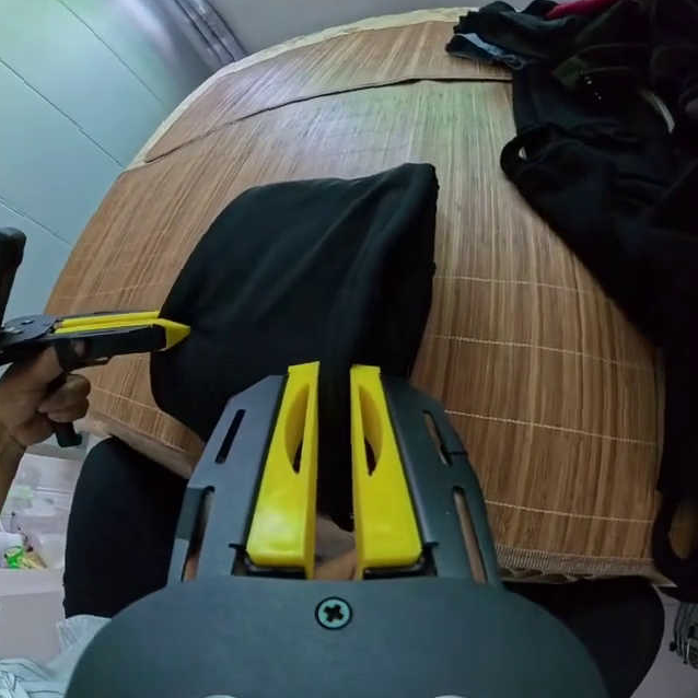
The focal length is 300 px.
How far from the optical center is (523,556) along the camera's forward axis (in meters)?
0.22

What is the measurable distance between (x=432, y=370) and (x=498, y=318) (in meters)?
0.10

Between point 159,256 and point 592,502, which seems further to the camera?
point 159,256

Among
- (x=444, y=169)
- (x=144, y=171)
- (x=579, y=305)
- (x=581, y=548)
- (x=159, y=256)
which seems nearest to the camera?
(x=581, y=548)

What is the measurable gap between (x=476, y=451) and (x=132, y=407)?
542 mm

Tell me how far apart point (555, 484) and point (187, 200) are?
2.983 ft

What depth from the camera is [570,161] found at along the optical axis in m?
0.33

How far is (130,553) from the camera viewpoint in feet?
1.16

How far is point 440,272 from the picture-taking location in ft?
1.23

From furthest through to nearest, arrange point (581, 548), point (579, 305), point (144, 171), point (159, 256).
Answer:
1. point (144, 171)
2. point (159, 256)
3. point (579, 305)
4. point (581, 548)

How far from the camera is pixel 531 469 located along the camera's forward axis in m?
0.26

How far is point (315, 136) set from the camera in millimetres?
596

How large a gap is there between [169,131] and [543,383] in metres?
1.65

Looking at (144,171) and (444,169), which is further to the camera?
(144,171)

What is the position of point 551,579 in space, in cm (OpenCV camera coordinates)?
(23.7, 25.4, 24.0)

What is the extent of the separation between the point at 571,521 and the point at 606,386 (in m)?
0.15

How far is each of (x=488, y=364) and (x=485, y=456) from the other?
9.8 centimetres

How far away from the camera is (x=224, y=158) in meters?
0.70

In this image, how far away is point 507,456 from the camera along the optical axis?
0.27 meters

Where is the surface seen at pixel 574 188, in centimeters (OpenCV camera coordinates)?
(31.0, -22.8, 32.6)

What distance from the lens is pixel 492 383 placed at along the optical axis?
303mm

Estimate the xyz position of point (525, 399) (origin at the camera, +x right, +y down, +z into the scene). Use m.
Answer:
(0.183, 0.049, 0.284)

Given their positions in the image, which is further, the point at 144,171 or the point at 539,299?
the point at 144,171
